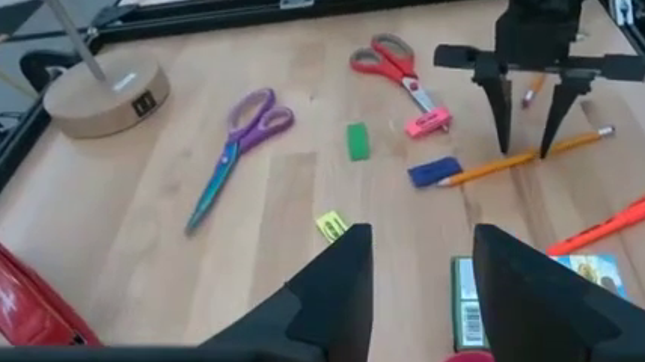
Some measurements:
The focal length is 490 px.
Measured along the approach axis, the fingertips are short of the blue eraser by thirty-four centimetres.
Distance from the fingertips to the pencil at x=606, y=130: forty-three centimetres.
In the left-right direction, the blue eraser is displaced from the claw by four centimetres right.
